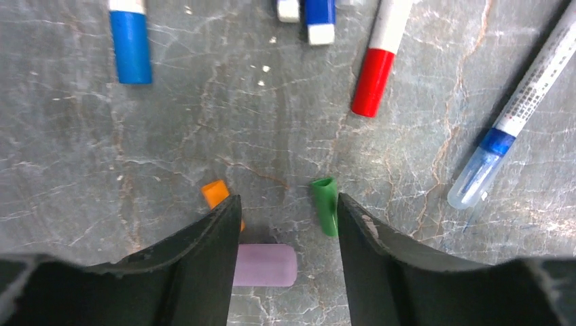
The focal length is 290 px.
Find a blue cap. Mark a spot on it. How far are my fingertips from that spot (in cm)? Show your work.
Where the fingertips would meet: at (288, 200), depth ≈ 14.9 cm
Blue cap: at (126, 22), depth ≈ 12.8 cm
Ahead = object depth - fingertip depth = 12.8 - 14.9 = -2.1 cm
Right of the fingertips ≈ -7.1 cm
Down from the fingertips ≈ -8.1 cm
Distance = sqrt(ahead^2 + right^2 + down^2) = sqrt((-2.1)^2 + (-7.1)^2 + (-8.1)^2) = 11.0 cm
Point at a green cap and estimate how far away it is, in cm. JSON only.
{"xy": [325, 189], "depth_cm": 15.3}
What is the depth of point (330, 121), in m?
0.149
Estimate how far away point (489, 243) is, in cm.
16.5
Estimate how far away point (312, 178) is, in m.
0.159
